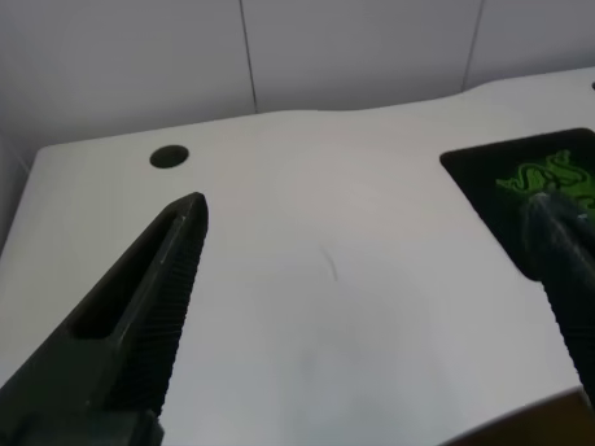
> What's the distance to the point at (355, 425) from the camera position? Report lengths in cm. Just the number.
36.8
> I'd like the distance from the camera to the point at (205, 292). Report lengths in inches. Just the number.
18.9
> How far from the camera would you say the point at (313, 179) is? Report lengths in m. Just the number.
0.604
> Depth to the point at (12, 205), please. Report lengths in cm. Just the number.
63.8
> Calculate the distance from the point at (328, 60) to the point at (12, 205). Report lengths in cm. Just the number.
53.8
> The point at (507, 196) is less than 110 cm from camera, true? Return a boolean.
True
